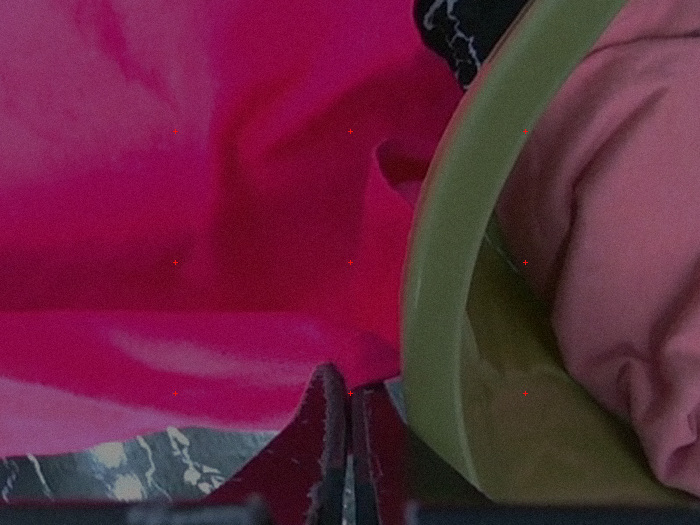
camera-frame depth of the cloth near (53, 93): 28 centimeters
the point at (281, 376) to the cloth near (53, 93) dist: 15 centimeters
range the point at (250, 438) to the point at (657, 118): 21 centimeters
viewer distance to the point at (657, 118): 20 centimeters
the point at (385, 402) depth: 12 centimeters
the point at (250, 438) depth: 31 centimeters
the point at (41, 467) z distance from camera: 33 centimeters
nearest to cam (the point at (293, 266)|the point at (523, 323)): the point at (523, 323)
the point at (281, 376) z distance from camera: 24 centimeters
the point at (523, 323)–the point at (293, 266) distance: 10 centimeters
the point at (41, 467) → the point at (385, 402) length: 27 centimeters
